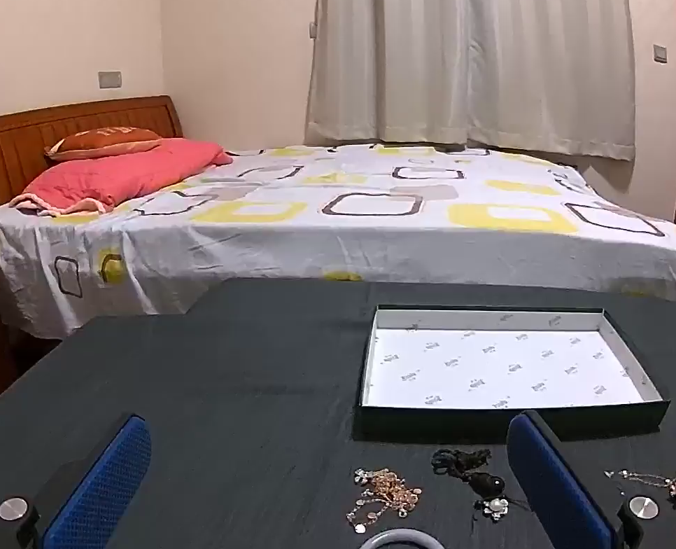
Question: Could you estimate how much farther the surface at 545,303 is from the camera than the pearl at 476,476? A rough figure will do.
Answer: 33cm

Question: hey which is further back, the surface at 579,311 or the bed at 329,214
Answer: The bed at 329,214

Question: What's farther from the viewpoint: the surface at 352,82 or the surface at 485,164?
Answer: The surface at 352,82

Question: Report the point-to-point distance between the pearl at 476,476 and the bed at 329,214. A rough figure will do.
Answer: 68cm

